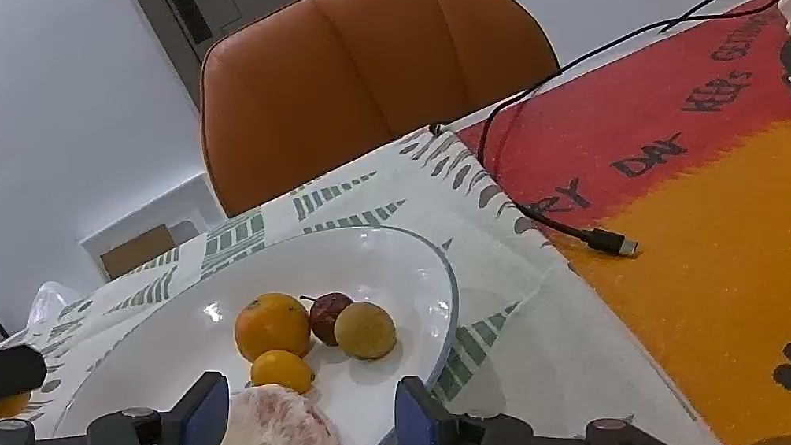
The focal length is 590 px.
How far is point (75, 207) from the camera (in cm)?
177.5
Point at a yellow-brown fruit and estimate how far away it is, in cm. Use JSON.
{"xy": [366, 329], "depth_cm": 25.8}
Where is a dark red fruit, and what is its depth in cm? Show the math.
Position in the image: (330, 316)
Endpoints: (318, 339), (335, 292)
Span in the image = √((335 - 318)² + (339 - 292)²) = 50 px
Physical span ≈ 2.4 cm
Distance = focal length × physical span / span in the image = 590 × 2.4 / 50 = 28.3 cm
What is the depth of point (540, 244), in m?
0.25
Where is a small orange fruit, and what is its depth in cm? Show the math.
Position in the image: (282, 369)
Endpoints: (251, 364), (314, 376)
Span in the image = √((314 - 251)² + (376 - 364)²) = 64 px
Physical span ≈ 2.9 cm
Distance = focal length × physical span / span in the image = 590 × 2.9 / 64 = 26.7 cm
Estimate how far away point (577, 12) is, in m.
1.11
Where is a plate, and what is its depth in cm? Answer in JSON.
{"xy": [149, 356], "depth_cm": 32.5}
